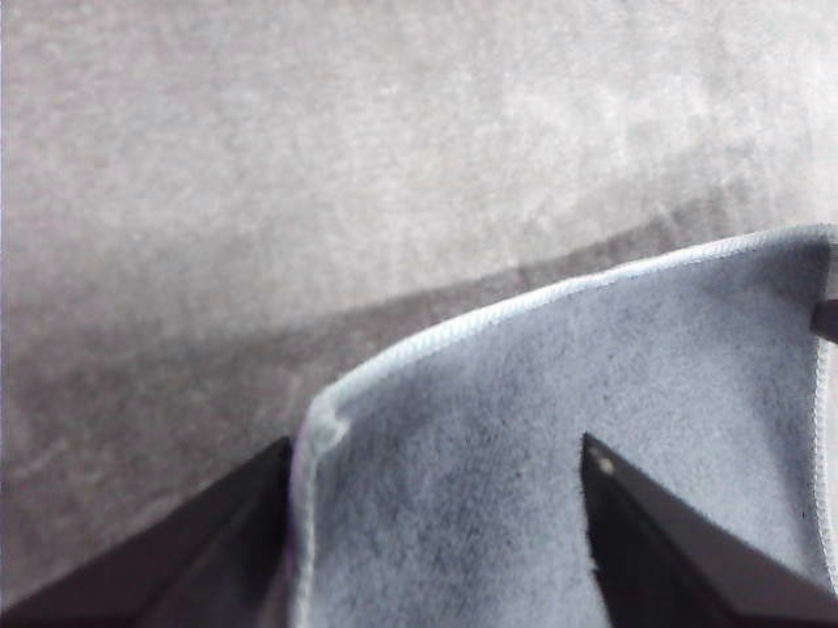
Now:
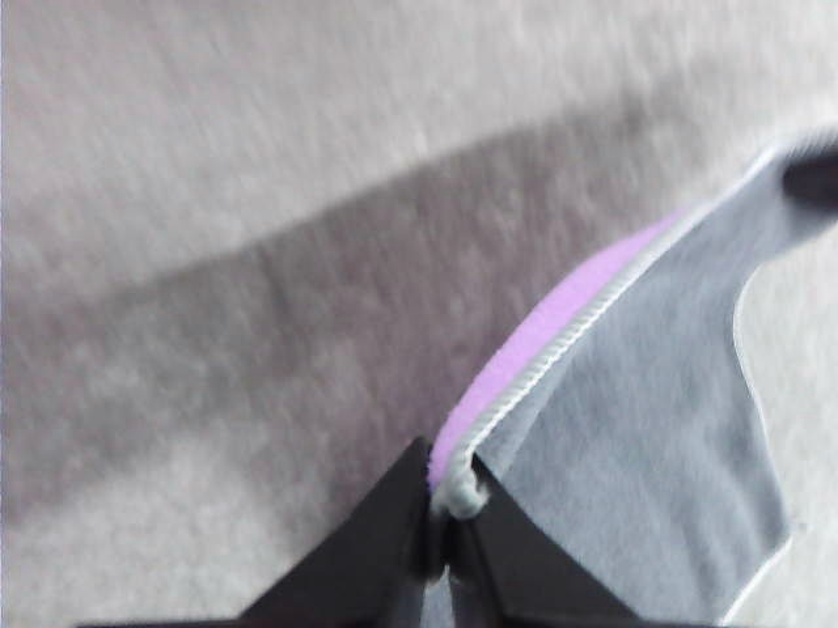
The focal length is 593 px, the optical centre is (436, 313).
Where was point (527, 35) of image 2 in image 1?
[629, 169]
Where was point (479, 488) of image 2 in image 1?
on the gripper
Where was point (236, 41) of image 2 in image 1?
[322, 149]
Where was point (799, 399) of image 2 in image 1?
out of view
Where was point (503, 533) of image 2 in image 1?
on the gripper
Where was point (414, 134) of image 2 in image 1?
[507, 274]
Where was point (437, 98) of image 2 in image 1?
[535, 234]
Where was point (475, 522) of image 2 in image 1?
on the gripper
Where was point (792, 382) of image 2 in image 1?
out of view
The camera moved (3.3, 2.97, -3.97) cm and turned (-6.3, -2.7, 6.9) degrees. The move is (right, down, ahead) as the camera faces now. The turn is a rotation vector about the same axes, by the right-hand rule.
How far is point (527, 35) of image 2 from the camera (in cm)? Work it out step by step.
Match in image 1: (629, 169)
Lens distortion: small
Without the rotation = (629, 169) rotated by (6.3, 2.7, -6.9) degrees = (644, 69)
Disparity in x = 644 - 527 = 117 px
Pixels from centre = 644 - 436 = 208 px
Depth = (focal length · move right - pixels from centre · move ahead) / disparity = (593 · 3.3 - 208 · (-3.97)) / 117 = (1956.9 - (-825.76)) / 117 = 2782.66 / 117 = 23.8 cm
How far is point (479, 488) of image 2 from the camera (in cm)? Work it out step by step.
Match in image 1: it moves with the camera, so can't triangulate
Depth by eye ≈ 10.1 cm
